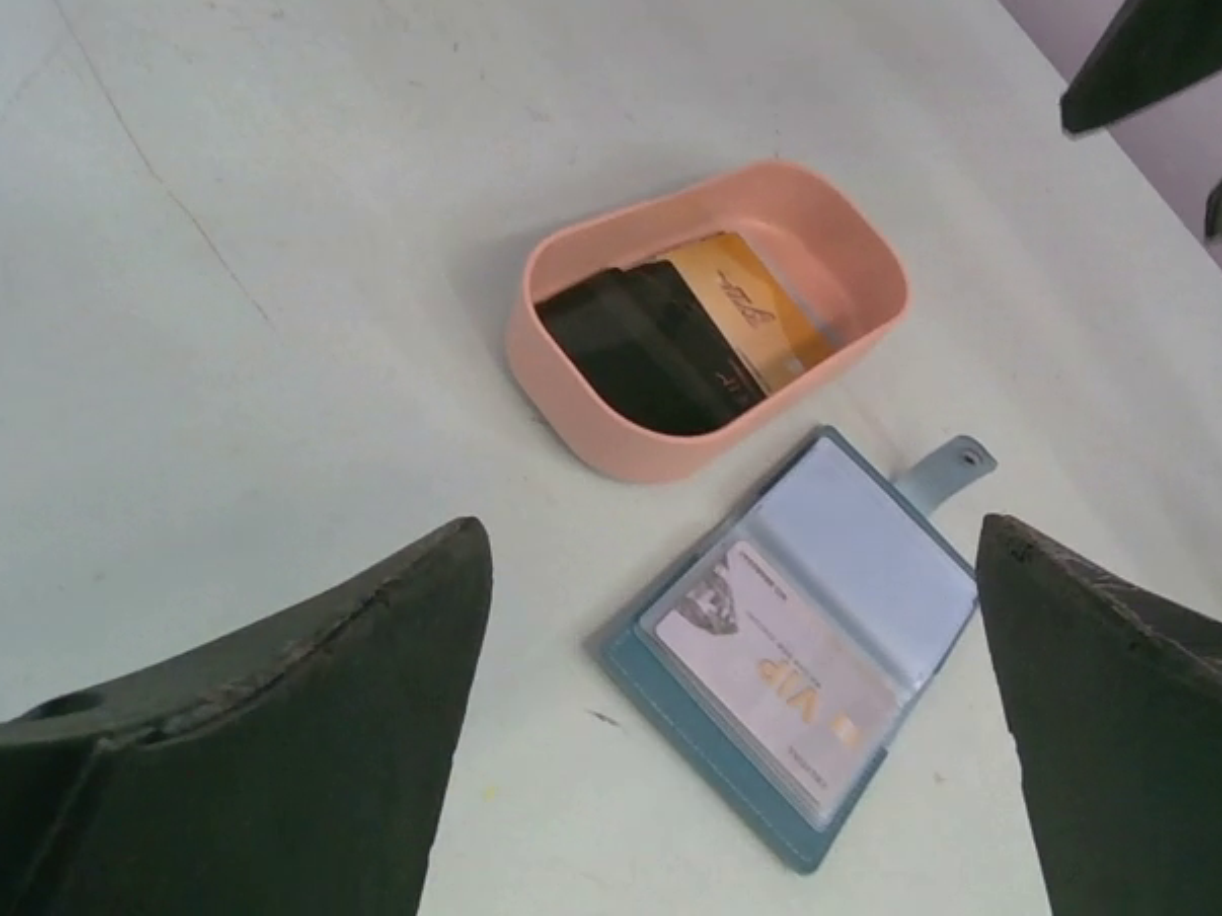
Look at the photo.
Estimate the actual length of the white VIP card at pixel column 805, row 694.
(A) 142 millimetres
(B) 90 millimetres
B
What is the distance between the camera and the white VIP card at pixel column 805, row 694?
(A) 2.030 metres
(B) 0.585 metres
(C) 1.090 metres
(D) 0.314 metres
D
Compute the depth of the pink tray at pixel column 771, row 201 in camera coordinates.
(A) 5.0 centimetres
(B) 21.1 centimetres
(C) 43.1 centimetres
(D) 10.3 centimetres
C
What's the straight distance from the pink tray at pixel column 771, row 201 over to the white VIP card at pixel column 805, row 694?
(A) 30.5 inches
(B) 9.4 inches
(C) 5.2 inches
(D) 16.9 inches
B
